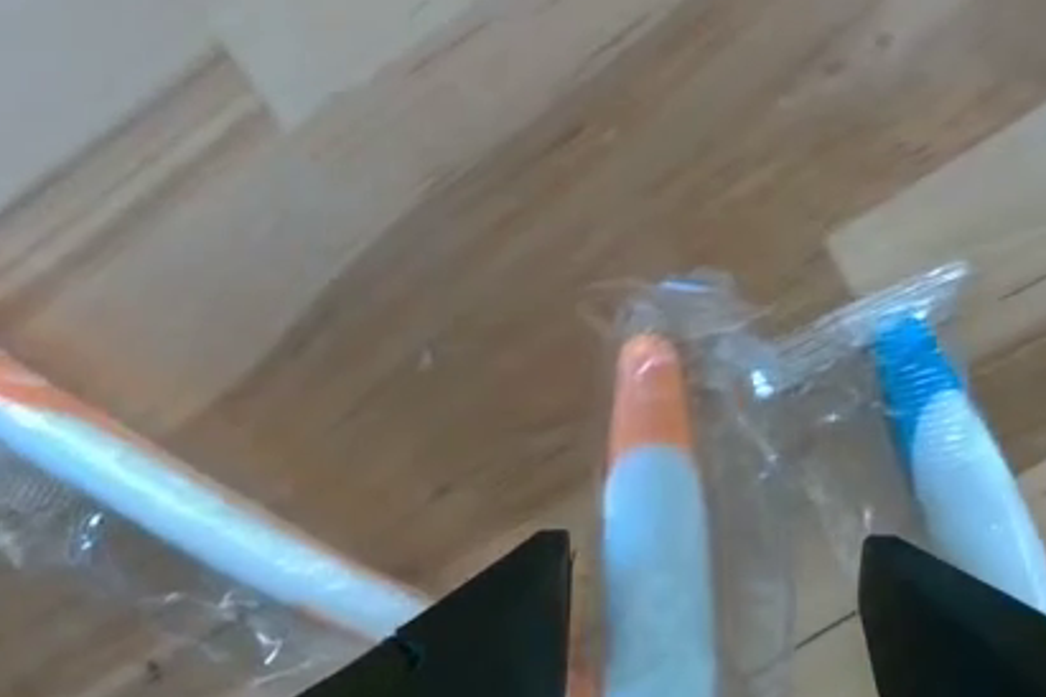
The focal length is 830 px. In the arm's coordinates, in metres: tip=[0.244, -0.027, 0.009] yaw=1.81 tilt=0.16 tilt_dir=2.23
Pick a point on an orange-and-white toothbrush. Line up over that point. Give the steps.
Orange-and-white toothbrush: at (652, 543)
Going straight down, the gripper lands at: (711, 576)
Gap right in the picture ≈ -0.008 m
Gap up in the picture ≈ 0.005 m
Picture right, in the arm's axes = (cos(yaw), sin(yaw)) = (cos(1.81), sin(1.81)) = (-0.237, 0.972)
Picture up, in the arm's axes = (-sin(yaw), cos(yaw)) = (-0.972, -0.237)
Move = gap right · picture right + gap up · picture up = -0.008 · (-0.237, 0.972) + 0.005 · (-0.972, -0.237) = (-0.003, -0.009) m
Goal = tip + move = (0.244, -0.027) + (-0.003, -0.009) = (0.241, -0.036) m
Length of the move = √((-0.003)² + (-0.009)²) = 0.009 m
Lined up already (within 0.02 m)? 0.009 < 0.02, so yes
